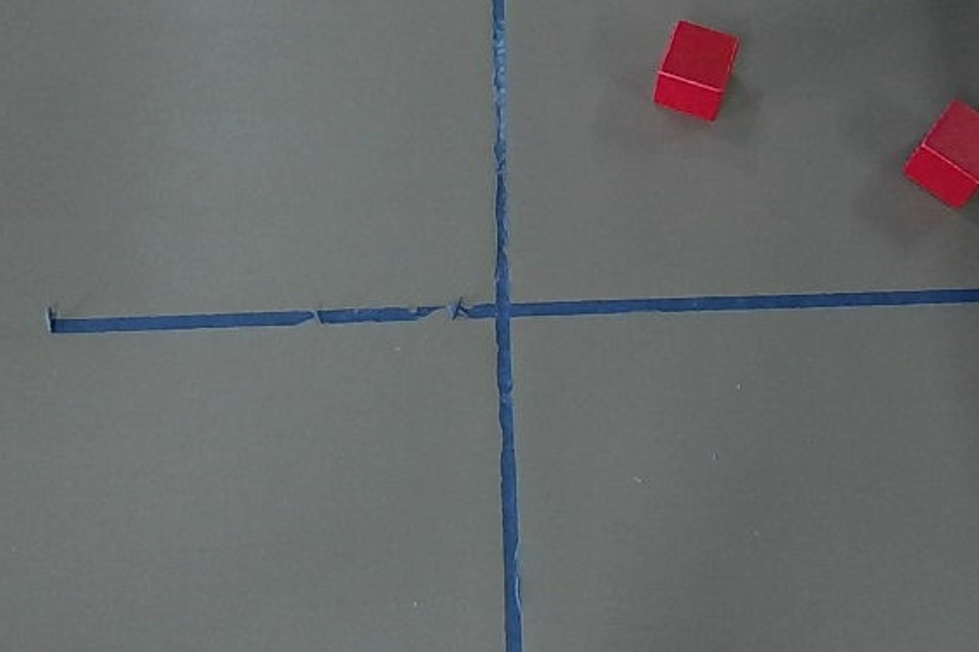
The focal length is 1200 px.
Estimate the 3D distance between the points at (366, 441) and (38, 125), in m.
0.342
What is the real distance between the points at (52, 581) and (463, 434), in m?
0.271
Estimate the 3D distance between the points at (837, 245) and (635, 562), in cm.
26.7
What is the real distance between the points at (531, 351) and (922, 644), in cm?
31.3
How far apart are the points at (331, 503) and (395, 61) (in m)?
0.328
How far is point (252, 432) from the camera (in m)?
0.792
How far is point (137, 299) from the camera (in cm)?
82.6
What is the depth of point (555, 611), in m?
0.753
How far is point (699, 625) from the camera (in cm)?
75.6
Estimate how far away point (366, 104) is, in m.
0.895
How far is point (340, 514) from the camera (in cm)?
77.7
